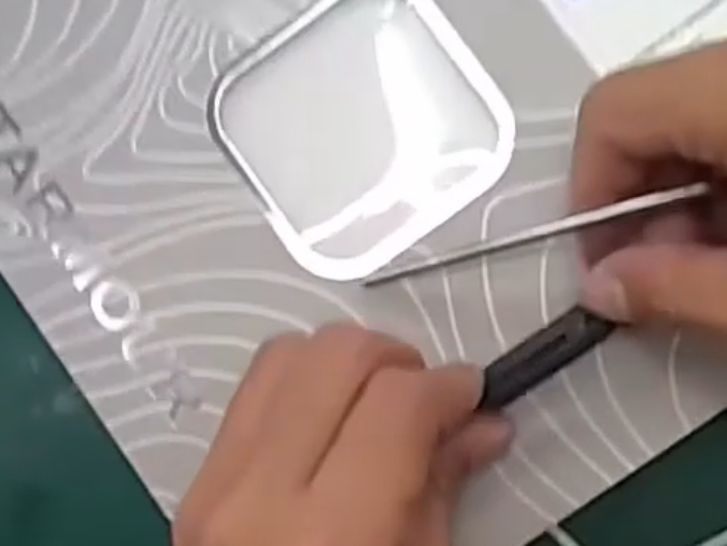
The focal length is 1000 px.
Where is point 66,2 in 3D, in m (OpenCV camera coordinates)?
(-0.083, -0.075, 0.283)

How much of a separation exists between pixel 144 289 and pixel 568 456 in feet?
0.404

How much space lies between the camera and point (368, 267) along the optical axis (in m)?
0.273

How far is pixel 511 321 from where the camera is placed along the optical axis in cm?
27.0

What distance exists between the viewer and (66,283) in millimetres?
278

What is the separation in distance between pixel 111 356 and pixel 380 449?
98mm

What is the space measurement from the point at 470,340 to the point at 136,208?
0.099 metres

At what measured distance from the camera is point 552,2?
0.275 metres

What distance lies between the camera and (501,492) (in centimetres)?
26.6

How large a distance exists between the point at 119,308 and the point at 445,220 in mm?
93

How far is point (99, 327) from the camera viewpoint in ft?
0.903

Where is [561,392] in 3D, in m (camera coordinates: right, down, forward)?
(0.052, 0.032, 0.265)

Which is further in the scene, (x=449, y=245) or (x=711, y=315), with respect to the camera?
(x=449, y=245)

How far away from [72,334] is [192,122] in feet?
0.220

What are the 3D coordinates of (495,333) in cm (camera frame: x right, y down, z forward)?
(3.5, 1.7, 27.0)

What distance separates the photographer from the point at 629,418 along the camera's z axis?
0.260 m

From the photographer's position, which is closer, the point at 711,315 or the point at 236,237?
the point at 711,315

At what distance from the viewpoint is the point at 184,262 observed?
0.276 metres

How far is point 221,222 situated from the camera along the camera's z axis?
276mm

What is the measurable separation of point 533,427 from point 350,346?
6.6 centimetres
